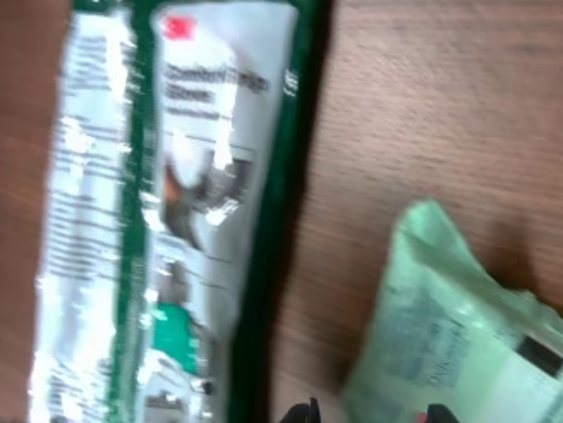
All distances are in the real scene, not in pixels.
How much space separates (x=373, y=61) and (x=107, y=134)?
12.3 cm

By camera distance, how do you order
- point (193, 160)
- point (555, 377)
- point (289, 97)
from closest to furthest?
point (555, 377), point (289, 97), point (193, 160)

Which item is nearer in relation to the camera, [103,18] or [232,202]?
[232,202]

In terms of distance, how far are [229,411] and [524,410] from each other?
0.113m

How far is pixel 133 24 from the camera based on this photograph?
0.772 feet

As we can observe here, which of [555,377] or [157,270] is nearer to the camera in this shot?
[555,377]

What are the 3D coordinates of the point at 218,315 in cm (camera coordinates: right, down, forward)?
(-2.1, 3.6, 19.5)

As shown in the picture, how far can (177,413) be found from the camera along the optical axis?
0.216 meters

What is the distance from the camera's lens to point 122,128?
0.238 metres

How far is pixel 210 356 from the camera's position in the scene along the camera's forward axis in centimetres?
19.7

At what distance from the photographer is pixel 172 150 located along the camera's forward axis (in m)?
0.217

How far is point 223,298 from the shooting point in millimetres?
194

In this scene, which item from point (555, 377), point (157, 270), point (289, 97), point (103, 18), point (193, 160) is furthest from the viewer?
point (103, 18)

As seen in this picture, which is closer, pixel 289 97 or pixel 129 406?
pixel 289 97

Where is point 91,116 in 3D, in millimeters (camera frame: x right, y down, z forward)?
(-79, -40, 251)

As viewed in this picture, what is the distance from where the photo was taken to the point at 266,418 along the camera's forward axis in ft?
0.671

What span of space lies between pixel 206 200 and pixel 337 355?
70 millimetres

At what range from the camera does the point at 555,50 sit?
13.6cm

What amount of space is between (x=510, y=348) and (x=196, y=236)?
12.1 centimetres

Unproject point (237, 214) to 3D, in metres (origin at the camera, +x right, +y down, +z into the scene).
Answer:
(-0.014, 0.001, 0.191)

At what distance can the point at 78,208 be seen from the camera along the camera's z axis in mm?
258

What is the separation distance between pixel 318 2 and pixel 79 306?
0.548 ft

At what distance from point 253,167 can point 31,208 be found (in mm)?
174
